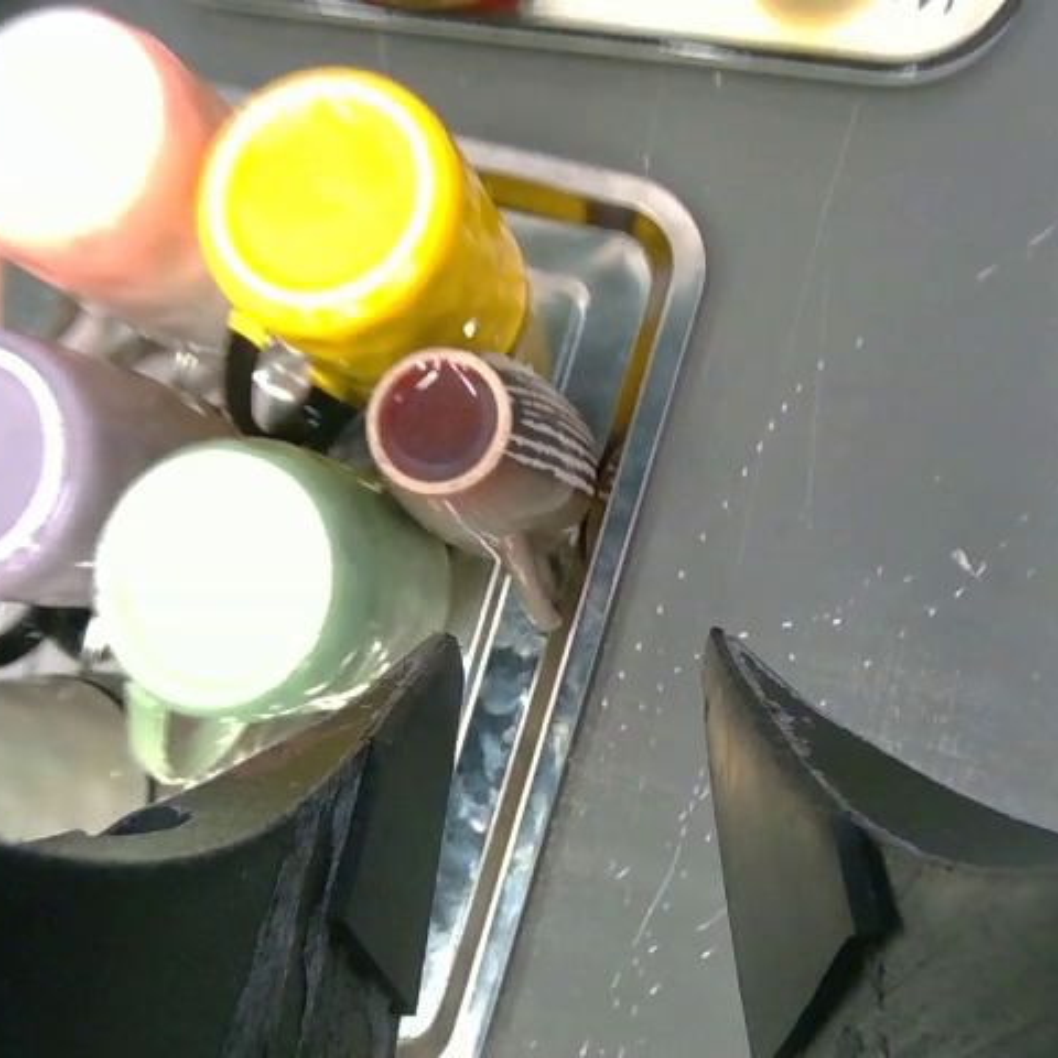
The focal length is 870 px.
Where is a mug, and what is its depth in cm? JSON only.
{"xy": [483, 450], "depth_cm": 23.6}
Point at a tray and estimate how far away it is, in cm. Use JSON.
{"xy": [611, 243], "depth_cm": 32.8}
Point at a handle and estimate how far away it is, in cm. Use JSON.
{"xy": [62, 627], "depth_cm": 33.8}
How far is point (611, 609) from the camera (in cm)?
31.2
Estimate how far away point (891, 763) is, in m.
0.093
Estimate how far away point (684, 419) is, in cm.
32.0
